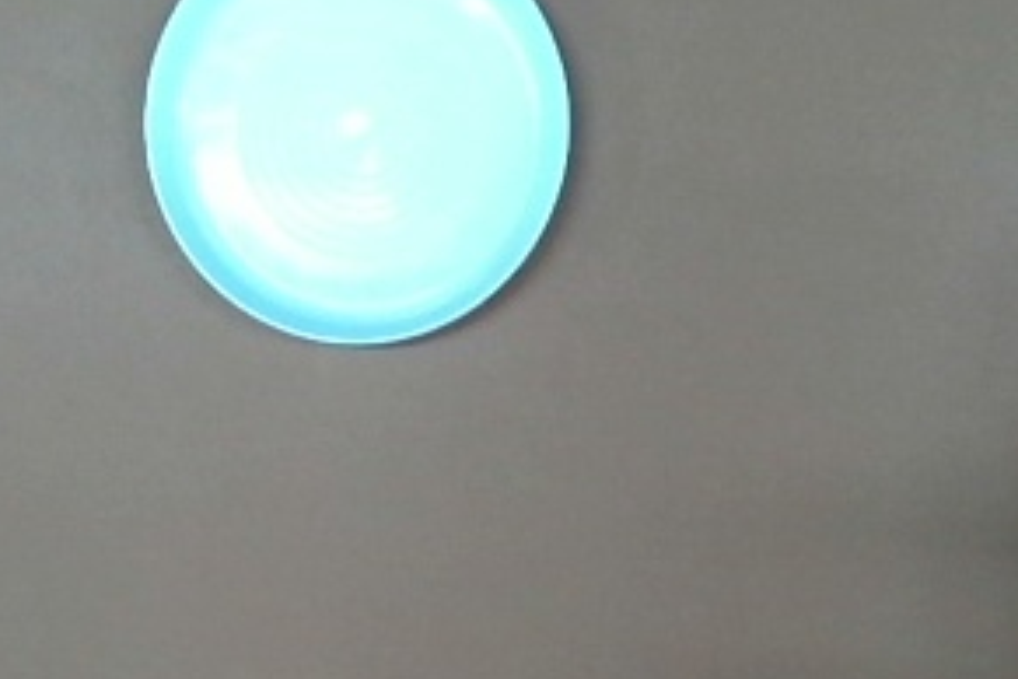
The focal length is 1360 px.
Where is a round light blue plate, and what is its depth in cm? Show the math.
Pixel: (358, 124)
Edge pixels: (141, 124), (571, 124)
Apparent span = 571 - 141 = 430 px
Physical span ~ 18.8 cm
Depth = focal length * physical span / apparent span = 1360 * 18.8 / 430 = 59.5 cm
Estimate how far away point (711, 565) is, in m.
0.627
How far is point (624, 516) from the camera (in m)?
0.625
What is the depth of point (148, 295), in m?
0.622
